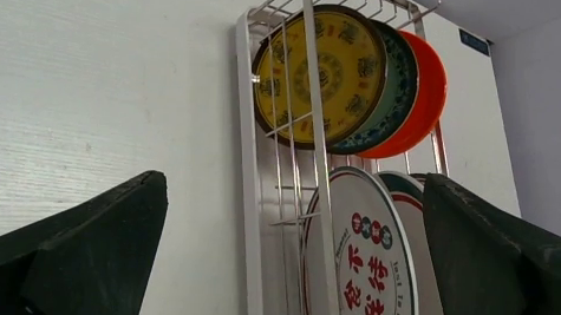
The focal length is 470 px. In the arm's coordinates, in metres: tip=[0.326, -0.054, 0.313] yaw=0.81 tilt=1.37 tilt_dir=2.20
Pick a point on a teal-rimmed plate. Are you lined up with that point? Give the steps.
Teal-rimmed plate: pixel (365, 296)
Where the gripper would land, going straight down: (50, 268)
Gap right in the picture ~ 0.207 m
Gap up in the picture ~ -0.017 m
Picture right, in the arm's axes = (cos(yaw), sin(yaw)) = (cos(0.81), sin(0.81)) = (0.689, 0.724)
Picture up, in the arm's axes = (-sin(yaw), cos(yaw)) = (-0.724, 0.689)
Move = gap right * picture right + gap up * picture up = 0.207 * (0.689, 0.724) + (-0.017) * (-0.724, 0.689) = (0.155, 0.138) m
New position = tip + move = (0.326, -0.054) + (0.155, 0.138) = (0.481, 0.084) m
Length of the move = sqrt(0.155**2 + 0.138**2) = 0.208 m
Lined up (within 0.02 m)? 0.208 >= 0.02, so no
